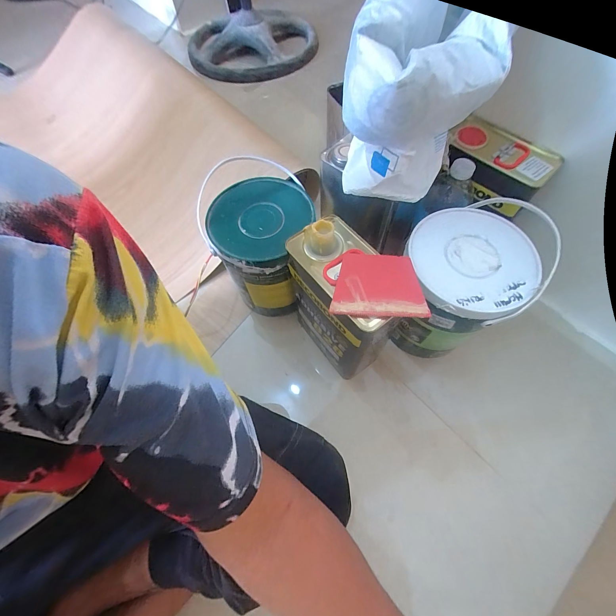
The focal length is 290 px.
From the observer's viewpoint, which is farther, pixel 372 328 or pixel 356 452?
pixel 356 452

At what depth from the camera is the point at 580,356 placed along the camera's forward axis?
540mm

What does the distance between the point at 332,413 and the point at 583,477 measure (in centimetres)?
40.7

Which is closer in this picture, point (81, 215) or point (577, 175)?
point (81, 215)

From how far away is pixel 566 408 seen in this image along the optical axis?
505 mm

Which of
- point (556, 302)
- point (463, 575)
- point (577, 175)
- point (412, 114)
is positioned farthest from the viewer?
point (556, 302)

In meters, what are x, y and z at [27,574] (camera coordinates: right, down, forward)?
(-0.268, 0.255, 0.274)

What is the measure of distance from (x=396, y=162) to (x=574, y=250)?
0.45 m

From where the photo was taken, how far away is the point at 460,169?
41.8 cm

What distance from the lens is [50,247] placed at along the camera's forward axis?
120 mm

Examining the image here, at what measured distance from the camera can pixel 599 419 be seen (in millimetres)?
496

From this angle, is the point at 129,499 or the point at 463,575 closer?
the point at 129,499

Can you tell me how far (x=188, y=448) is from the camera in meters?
0.17

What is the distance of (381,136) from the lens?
31.0 centimetres

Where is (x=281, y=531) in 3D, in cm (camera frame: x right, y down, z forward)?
(-2.0, 17.0, 21.8)

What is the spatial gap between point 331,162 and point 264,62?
104.9 cm

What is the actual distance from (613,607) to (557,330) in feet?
1.31

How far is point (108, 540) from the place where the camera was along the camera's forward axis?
0.955ft

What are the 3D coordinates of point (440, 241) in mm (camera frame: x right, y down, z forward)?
(187, -95, 407)

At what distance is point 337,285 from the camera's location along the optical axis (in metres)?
0.35

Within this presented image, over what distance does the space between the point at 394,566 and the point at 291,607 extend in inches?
11.50

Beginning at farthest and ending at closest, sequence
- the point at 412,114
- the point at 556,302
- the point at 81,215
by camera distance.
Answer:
the point at 556,302 > the point at 412,114 > the point at 81,215

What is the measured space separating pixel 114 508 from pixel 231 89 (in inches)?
53.78
